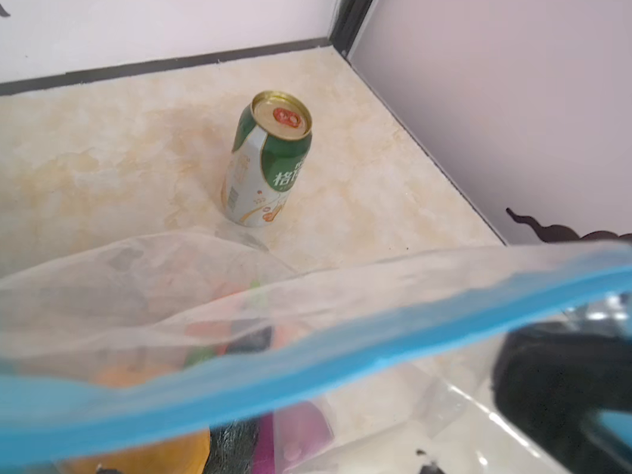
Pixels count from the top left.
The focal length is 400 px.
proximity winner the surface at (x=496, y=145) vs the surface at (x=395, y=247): the surface at (x=395, y=247)
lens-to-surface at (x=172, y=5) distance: 49 centimeters
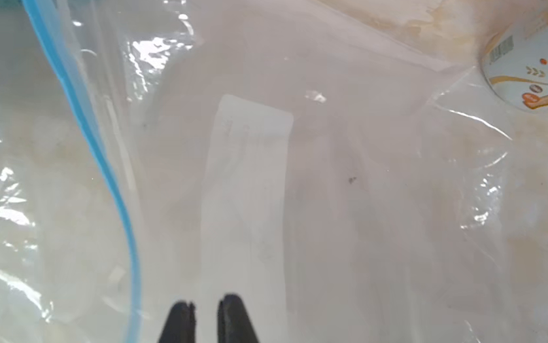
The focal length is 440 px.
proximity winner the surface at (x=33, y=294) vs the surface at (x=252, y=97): the surface at (x=33, y=294)
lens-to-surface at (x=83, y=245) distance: 29 centimeters
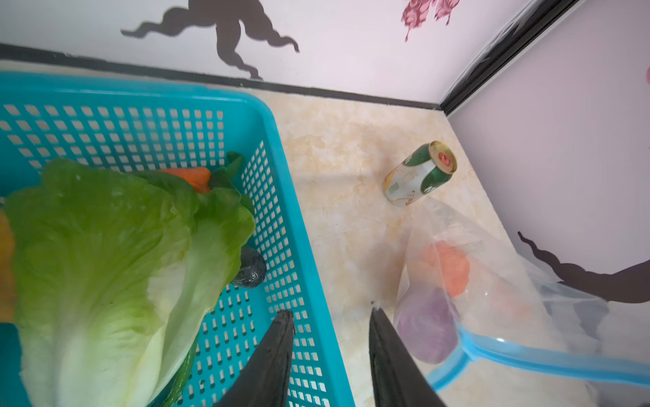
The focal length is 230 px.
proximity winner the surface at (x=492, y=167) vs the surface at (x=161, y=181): the surface at (x=161, y=181)
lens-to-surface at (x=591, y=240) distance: 46 centimeters
